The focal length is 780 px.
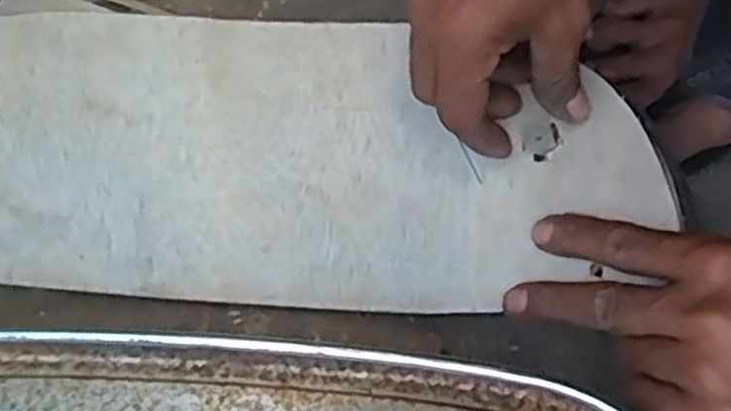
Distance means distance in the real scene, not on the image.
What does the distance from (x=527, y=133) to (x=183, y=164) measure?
7.22 inches

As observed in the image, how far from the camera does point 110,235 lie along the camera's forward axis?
1.339 ft

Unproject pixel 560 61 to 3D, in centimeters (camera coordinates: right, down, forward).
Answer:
(8.9, -6.6, 36.0)

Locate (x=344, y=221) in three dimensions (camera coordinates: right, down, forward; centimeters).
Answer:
(-1.1, 0.8, 41.8)

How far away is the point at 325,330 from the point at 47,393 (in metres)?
0.143

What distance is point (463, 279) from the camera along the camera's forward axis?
1.302 ft

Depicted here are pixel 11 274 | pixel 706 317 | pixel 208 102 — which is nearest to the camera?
pixel 706 317

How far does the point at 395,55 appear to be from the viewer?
435 millimetres

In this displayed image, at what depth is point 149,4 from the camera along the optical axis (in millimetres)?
502

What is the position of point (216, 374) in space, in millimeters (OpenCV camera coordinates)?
(-64, 72, 338)

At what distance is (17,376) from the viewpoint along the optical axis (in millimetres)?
335

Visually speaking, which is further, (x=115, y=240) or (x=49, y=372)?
(x=115, y=240)

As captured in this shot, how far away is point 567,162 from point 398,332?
12.5cm

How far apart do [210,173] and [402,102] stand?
11.1cm

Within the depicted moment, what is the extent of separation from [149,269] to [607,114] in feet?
0.807

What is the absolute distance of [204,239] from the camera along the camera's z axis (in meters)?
0.417

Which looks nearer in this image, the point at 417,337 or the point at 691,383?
the point at 691,383

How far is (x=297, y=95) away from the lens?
43.5cm

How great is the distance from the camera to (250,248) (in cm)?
41.8

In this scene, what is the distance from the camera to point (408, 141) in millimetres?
420

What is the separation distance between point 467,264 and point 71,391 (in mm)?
194

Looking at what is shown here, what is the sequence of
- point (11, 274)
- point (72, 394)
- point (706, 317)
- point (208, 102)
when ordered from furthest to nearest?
point (208, 102) → point (11, 274) → point (72, 394) → point (706, 317)

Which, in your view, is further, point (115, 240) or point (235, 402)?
point (115, 240)
